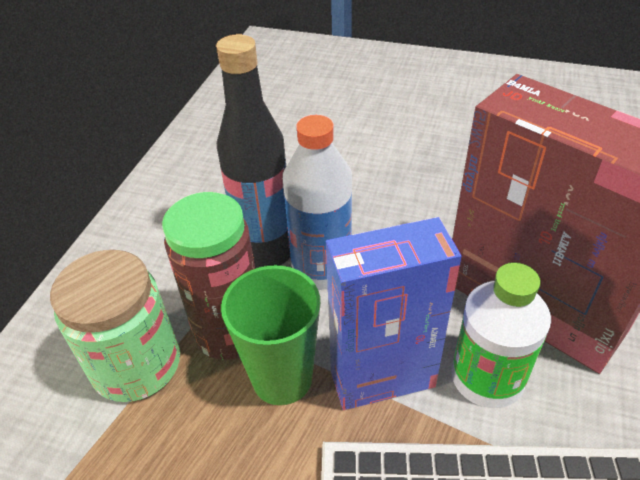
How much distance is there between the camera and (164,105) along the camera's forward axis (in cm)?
246.7

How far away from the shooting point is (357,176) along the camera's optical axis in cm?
71.0

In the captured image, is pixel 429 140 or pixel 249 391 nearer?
pixel 249 391

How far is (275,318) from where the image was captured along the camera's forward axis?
508 millimetres

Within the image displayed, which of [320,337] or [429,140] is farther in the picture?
[429,140]

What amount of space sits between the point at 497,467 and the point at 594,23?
113.93 inches

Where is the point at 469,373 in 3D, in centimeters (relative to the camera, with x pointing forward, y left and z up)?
(48.2, -11.9, -10.6)

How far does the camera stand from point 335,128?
77.8 cm

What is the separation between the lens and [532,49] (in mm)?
2677

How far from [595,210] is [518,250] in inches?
3.34

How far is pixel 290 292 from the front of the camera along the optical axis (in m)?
0.485

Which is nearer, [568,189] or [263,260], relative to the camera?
[568,189]

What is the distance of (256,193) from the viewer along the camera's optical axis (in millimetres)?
540

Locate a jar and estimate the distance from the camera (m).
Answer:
(207,263), 0.444 m

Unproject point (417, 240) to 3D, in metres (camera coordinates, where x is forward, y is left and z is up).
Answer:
(0.404, -0.065, 0.000)

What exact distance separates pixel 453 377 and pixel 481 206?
147 mm

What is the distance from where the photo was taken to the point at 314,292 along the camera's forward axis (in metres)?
0.456

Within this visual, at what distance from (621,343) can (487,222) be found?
0.169 metres

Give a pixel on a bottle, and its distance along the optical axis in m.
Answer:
[252, 152], 0.511 m
